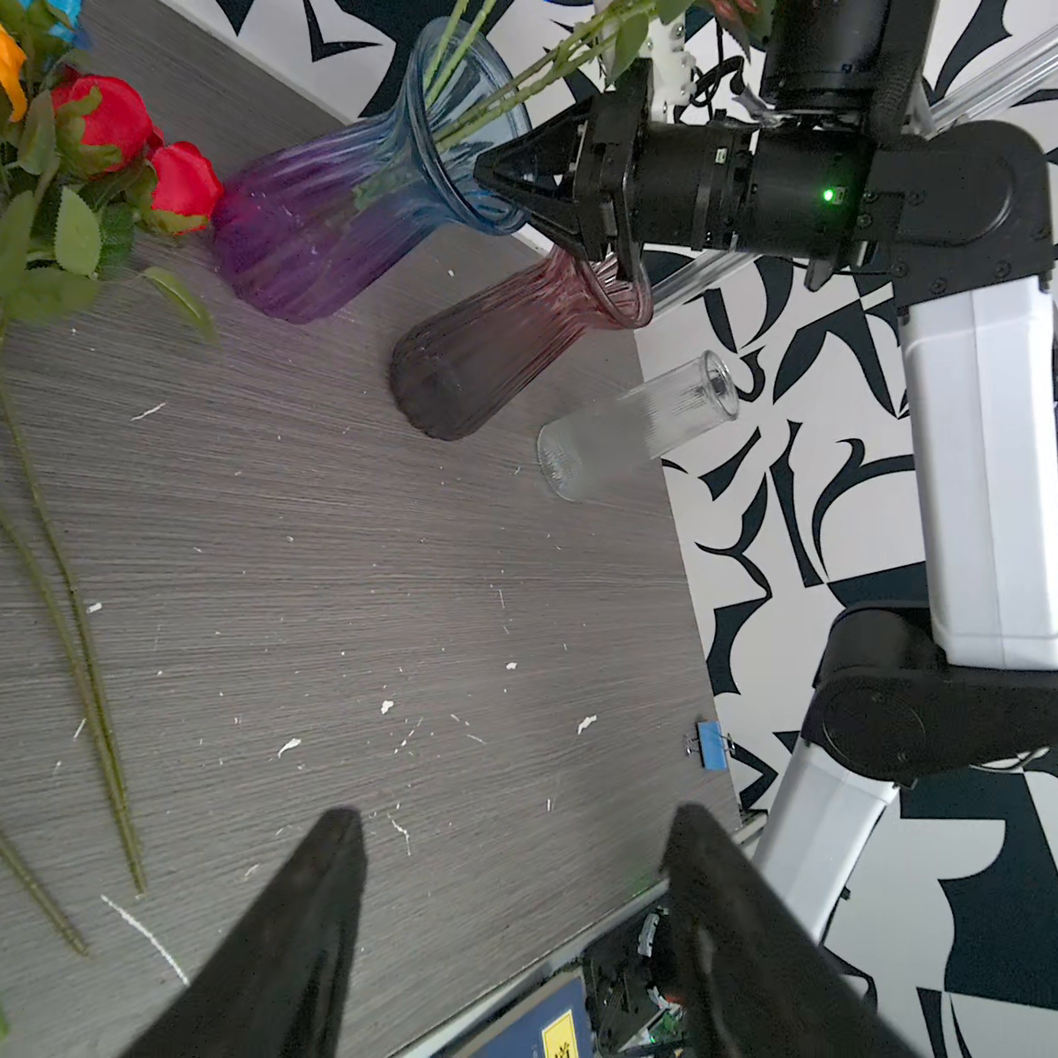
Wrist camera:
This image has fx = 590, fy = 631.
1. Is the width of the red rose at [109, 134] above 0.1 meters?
no
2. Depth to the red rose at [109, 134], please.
0.349 meters
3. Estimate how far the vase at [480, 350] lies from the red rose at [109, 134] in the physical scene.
0.262 meters
